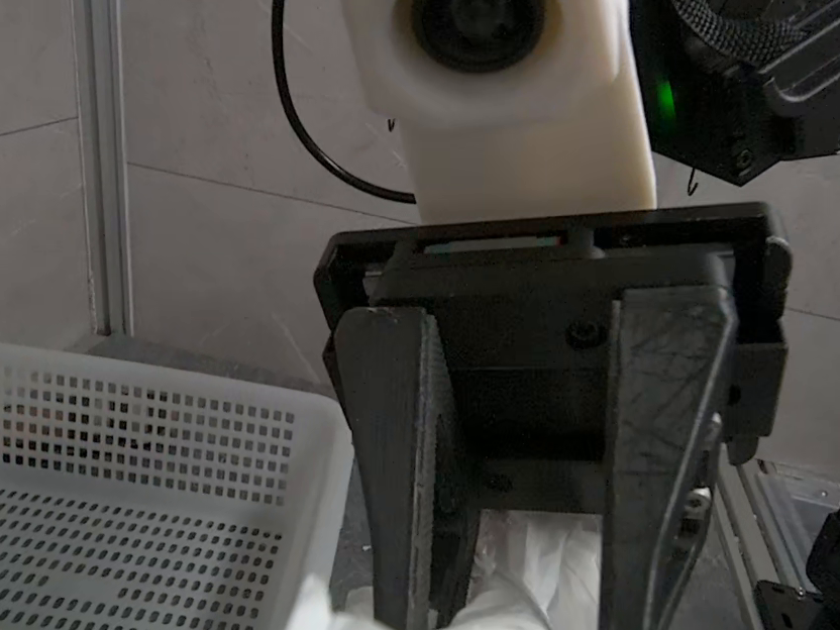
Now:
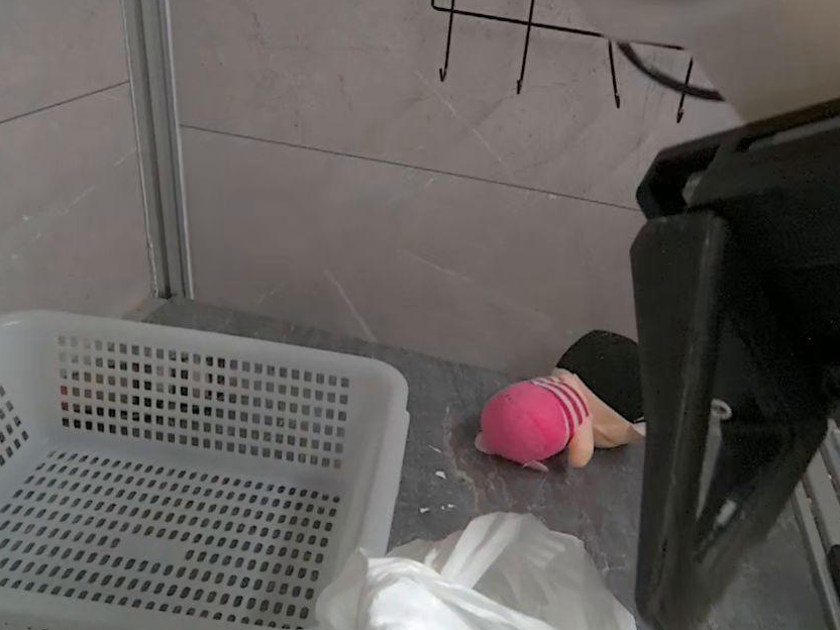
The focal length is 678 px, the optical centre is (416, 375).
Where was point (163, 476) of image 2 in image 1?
[97, 512]
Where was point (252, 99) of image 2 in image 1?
[203, 140]
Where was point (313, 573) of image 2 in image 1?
[253, 611]
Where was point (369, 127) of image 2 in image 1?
[318, 173]
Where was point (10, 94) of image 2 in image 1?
out of view
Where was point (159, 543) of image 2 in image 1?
[91, 581]
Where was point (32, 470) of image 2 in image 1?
out of view
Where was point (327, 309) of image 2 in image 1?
[272, 349]
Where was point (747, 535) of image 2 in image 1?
moved
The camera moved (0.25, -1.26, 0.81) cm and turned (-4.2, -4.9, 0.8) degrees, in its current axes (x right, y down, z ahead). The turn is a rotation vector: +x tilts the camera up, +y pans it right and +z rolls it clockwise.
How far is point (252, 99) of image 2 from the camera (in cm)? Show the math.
In image 1: (203, 140)
Lens distortion: small, but non-square pixels can throw off triangulation
Depth ≈ 75.4 cm
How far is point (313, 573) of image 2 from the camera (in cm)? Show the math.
In image 1: (253, 611)
Lens distortion: small, but non-square pixels can throw off triangulation
Depth ≈ 50.9 cm
